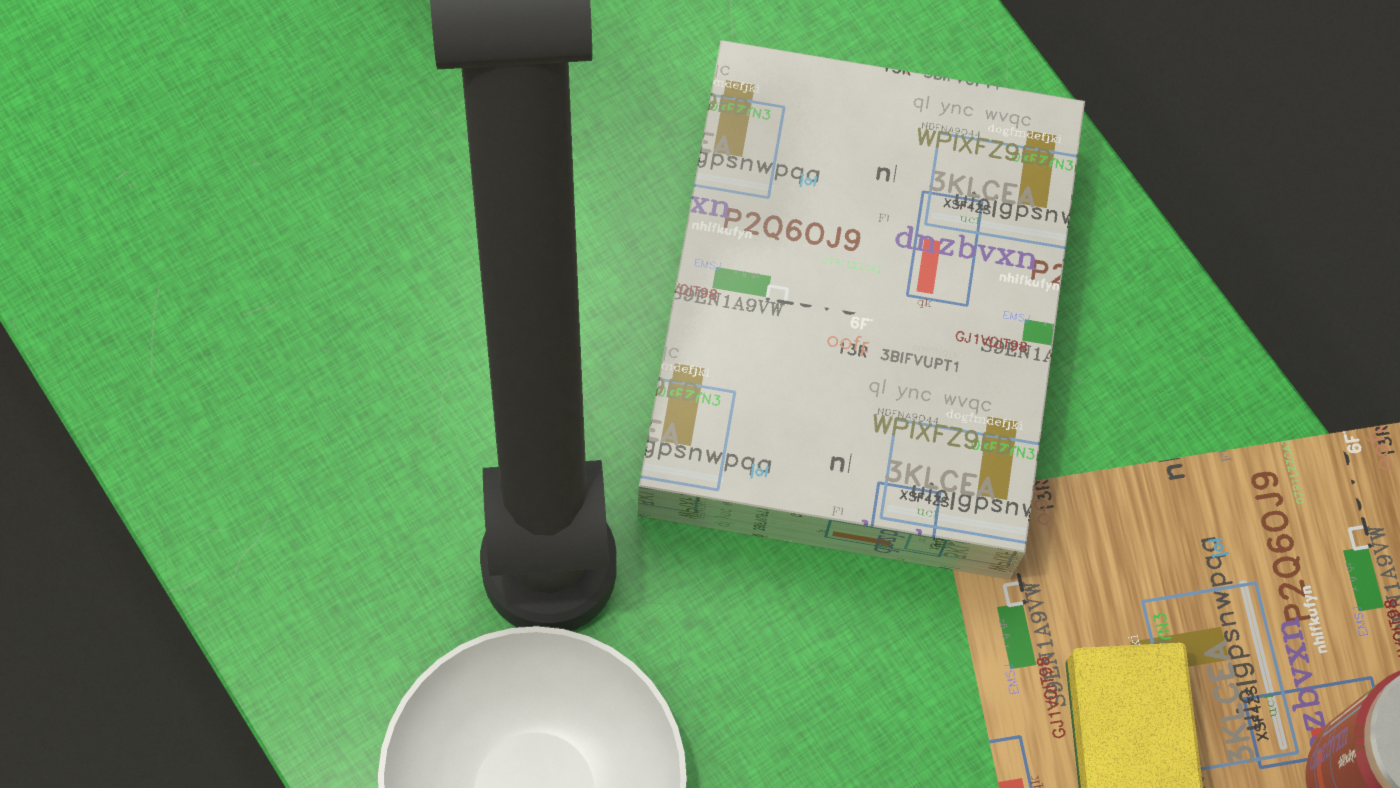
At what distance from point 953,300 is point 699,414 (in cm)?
15.3

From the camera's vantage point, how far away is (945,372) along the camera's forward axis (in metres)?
1.43

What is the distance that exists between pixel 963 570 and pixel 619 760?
0.21 m

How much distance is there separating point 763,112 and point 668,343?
14.6 centimetres

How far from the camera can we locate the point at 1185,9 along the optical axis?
227.8 cm

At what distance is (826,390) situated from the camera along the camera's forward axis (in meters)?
1.42

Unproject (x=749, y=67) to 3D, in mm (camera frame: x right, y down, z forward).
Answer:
(28, -182, 1479)

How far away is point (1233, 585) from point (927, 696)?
0.18 m

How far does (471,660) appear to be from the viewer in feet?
4.55

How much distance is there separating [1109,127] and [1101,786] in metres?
0.96

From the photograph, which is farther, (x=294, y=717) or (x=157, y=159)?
(x=157, y=159)

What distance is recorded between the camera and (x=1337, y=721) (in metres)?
1.38

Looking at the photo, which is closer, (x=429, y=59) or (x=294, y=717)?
(x=294, y=717)

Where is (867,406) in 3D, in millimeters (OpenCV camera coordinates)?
(89, 7, 1417)

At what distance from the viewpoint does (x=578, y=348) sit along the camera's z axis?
3.980 ft

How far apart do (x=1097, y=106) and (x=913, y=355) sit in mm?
876

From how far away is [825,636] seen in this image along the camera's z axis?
4.706ft

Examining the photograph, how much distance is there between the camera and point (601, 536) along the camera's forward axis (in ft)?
4.32

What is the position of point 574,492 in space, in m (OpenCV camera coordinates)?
(-0.061, 0.048, 1.297)

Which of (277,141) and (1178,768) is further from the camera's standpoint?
(277,141)

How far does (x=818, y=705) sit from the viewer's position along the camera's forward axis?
1.42 meters
